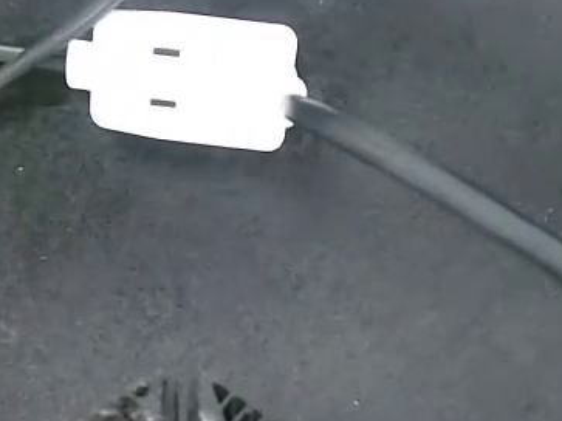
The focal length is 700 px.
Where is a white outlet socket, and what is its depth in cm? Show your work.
Pixel: (186, 78)
Endpoints: (66, 64), (307, 92)
Size in pixels = √((307 - 66)² + (92 - 64)²) = 243 px
Actual size ≈ 6.1 cm
Depth = focal length · actual size / size in pixels = 700 · 6.1 / 243 = 17.6 cm
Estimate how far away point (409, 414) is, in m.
0.22
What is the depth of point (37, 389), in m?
0.22
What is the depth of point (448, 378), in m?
0.22
